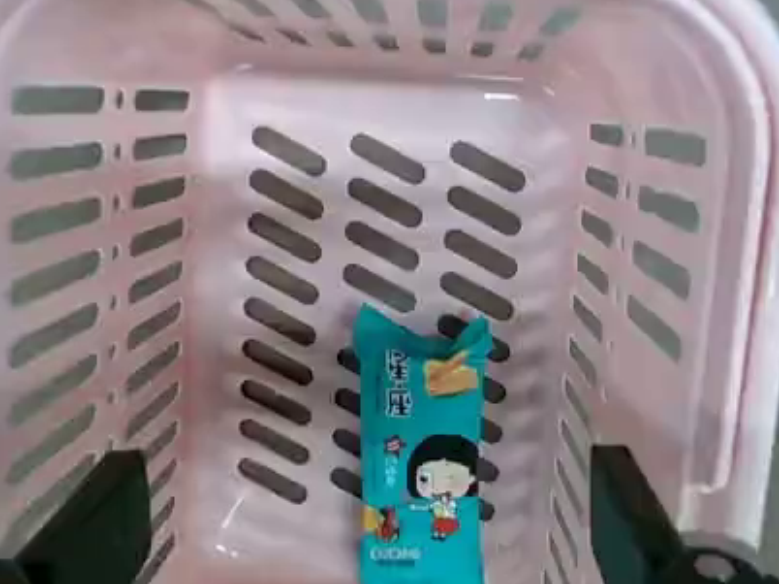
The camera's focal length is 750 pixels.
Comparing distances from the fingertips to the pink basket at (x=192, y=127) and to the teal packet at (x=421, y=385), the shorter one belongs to the teal packet.
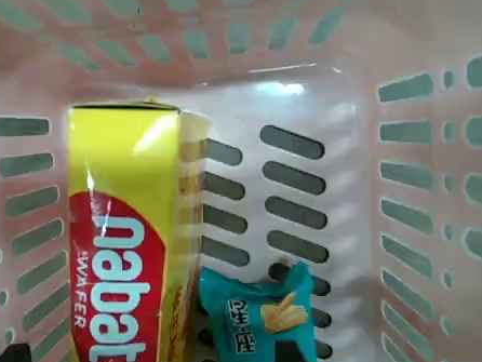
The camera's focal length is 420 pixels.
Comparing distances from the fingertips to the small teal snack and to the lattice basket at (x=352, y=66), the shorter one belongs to the small teal snack.
